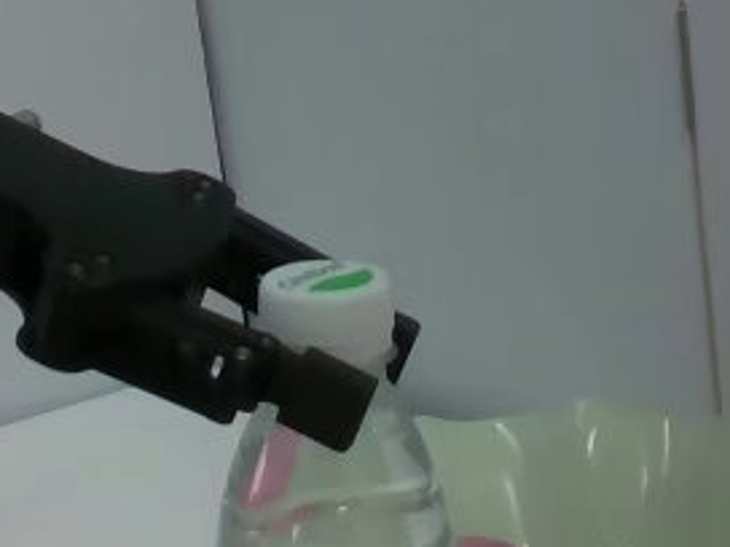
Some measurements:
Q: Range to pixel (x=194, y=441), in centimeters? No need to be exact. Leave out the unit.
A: 84
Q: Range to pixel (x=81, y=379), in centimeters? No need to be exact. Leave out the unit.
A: 91
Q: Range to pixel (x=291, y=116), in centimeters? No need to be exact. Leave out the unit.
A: 86
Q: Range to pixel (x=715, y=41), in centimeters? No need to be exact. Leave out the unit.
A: 60
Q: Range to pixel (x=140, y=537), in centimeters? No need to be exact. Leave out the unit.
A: 72
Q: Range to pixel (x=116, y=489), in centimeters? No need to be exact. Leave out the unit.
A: 78
